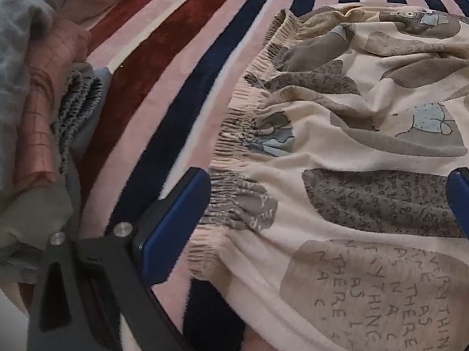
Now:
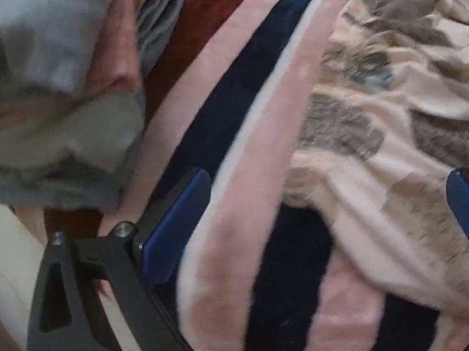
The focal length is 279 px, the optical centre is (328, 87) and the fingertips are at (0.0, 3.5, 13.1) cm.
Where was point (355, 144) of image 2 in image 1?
[247, 218]
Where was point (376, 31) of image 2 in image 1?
[276, 88]
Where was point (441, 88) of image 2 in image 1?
[347, 140]
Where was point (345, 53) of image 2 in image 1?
[242, 120]
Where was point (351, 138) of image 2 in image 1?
[243, 211]
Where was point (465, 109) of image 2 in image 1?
[377, 158]
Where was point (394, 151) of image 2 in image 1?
[289, 219]
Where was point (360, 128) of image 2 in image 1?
[254, 199]
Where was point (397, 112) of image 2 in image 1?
[291, 178]
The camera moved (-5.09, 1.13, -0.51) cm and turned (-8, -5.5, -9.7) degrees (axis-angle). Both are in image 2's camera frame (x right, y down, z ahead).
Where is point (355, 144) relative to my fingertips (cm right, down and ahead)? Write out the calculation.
Same point in image 1: (247, 218)
Lens distortion: too large to triangulate
Depth ≈ 14.3 cm
Right of the camera = (x - centre x) * depth / focal length = (355 - 328) * 14.3 / 279 = 1.4 cm
Down from the camera = (y - centre y) * depth / focal length = (144 - 87) * 14.3 / 279 = 2.9 cm
From the fingertips = (right, down, depth) - fingertips = (1.4, 2.9, 14.3) - (0.0, 3.5, 13.1) = (1.4, -0.6, 1.2) cm
Would closing now pinch that exact spot? maybe
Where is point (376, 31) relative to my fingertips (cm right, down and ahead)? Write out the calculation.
Same point in image 1: (276, 88)
Lens distortion: small
With the camera's turn undone = (276, 88) rotated by (8, 5.5, 9.7) degrees = (307, 43)
Parallax in x = 307 - 376 = -69 px
Pixels from centre = 307 - 328 = -21 px
Depth = (focal length * move right - pixels from centre * move ahead) / parallax = (279 * (-5.09) - (-21) * (-0.51)) / (-69) = (-1420.11 - 10.71) / (-69) = -1430.82 / (-69) = 20.7 cm
Right of the camera ≈ 3.6 cm
Down from the camera ≈ -4.3 cm
From the fingertips = (right, down, depth) - fingertips = (3.6, -4.3, 20.7) - (0.0, 3.5, 13.1) = (3.6, -7.8, 7.6) cm
Would closing now pinch that exact spot? no
